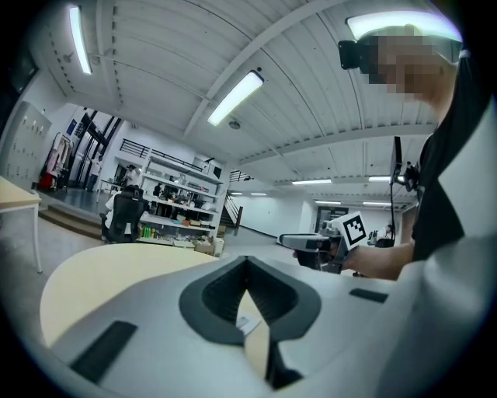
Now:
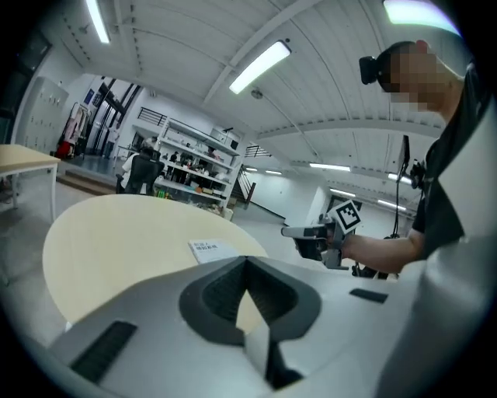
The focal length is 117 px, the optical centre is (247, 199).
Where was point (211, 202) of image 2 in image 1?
[200, 234]
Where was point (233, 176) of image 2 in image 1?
[219, 204]
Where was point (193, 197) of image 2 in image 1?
[181, 230]
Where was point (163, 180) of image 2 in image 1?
[148, 216]
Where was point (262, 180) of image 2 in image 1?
[248, 203]
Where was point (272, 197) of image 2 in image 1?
[261, 217]
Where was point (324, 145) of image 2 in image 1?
[303, 163]
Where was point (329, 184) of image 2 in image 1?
[314, 197]
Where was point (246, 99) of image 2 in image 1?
[225, 129]
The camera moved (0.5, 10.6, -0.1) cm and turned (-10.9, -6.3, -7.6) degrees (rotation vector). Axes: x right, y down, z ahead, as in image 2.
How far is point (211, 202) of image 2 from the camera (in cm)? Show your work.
Same point in image 1: (200, 234)
Lens distortion: small
With the camera's turn undone = (200, 234) rotated by (10.9, 6.3, 7.6) degrees = (213, 205)
Shift in y = 205 - 202 = 3 px, too small to triangulate
Depth by eye ≈ 324.3 cm
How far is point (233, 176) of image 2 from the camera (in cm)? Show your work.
Same point in image 1: (219, 204)
Lens distortion: small
With the camera's turn undone = (219, 204) rotated by (10.9, 6.3, 7.6) degrees = (233, 179)
Shift in y = 179 - 176 = 3 px, too small to triangulate
Depth by eye ≈ 327.1 cm
